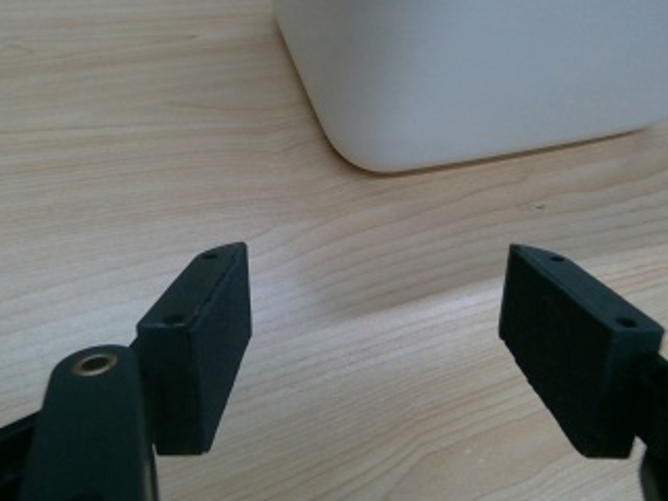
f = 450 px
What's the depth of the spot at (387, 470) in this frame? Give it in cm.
17.9 cm
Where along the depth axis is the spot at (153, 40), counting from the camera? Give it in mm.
279 mm
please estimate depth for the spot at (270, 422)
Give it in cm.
18.1 cm
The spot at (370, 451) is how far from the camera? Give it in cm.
18.1 cm
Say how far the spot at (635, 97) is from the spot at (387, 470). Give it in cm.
23.8 cm
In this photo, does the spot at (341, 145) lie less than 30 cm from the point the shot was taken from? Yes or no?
Yes
